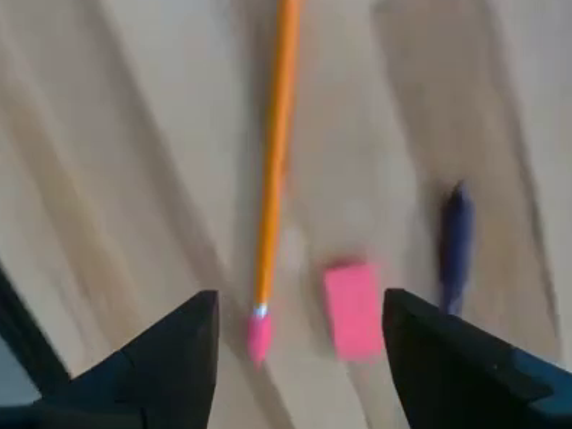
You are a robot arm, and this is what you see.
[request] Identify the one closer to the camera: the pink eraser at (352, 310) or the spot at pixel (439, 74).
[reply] the spot at pixel (439, 74)
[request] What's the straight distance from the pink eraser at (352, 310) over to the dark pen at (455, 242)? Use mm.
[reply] 51 millimeters
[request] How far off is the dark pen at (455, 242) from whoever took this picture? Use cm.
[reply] 19.5 centimeters
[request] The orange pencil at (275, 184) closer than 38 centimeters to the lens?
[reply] yes
